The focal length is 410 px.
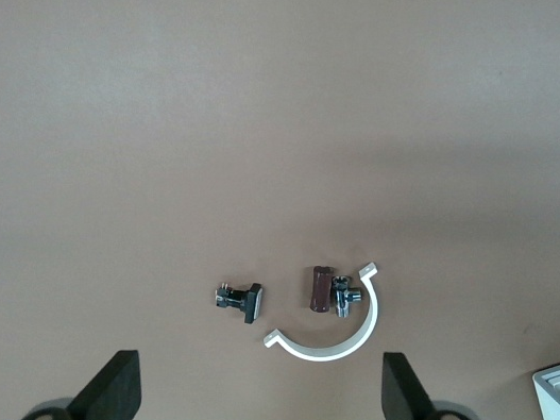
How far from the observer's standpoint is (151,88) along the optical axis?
1.772 feet

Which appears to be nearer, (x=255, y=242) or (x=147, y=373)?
(x=255, y=242)

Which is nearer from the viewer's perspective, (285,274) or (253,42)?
(253,42)

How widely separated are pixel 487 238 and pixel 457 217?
57 mm

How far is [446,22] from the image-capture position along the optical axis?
1.709 feet

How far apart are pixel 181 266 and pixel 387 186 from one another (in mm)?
314

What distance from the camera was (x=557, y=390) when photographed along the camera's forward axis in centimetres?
58.6

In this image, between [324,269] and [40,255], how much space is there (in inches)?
16.07

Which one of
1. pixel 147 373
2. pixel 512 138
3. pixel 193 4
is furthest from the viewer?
pixel 147 373

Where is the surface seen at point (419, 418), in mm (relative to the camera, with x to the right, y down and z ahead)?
(39, 58, 112)

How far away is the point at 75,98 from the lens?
21.38 inches

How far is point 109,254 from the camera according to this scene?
59.3 cm

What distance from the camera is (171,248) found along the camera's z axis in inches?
23.26

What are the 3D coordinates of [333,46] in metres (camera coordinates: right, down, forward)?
(0.068, -0.209, 0.528)

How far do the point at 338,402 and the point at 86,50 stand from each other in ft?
2.053

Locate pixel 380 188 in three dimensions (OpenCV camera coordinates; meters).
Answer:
(0.140, -0.029, 0.570)

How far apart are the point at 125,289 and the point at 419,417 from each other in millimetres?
563

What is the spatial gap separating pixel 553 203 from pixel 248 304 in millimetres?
456

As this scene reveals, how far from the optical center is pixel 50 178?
1.862 feet

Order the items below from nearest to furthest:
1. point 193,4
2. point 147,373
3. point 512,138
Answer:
1. point 193,4
2. point 512,138
3. point 147,373

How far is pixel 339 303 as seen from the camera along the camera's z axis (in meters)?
0.589

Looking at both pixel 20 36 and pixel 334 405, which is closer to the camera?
pixel 20 36

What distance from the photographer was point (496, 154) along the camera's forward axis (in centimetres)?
55.9
